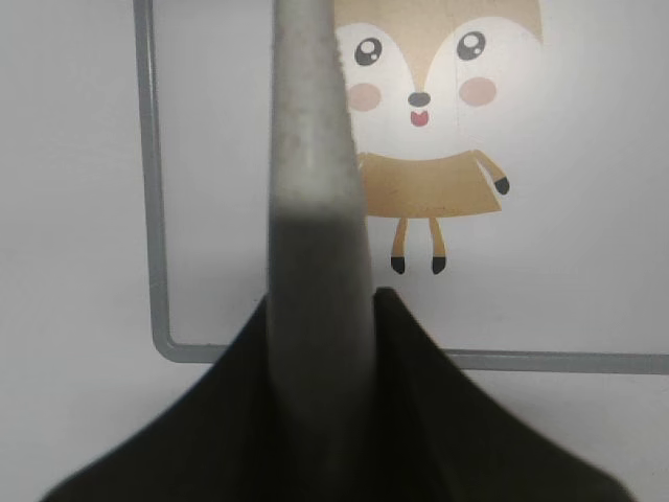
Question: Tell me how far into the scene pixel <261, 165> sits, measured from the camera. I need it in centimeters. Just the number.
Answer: 21.0

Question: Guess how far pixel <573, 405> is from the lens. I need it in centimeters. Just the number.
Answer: 21.3

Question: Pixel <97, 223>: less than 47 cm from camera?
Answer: yes

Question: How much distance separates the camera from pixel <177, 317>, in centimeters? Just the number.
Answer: 22.5

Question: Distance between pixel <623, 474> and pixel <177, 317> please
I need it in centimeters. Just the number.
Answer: 19.9

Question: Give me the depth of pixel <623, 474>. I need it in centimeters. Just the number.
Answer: 21.4

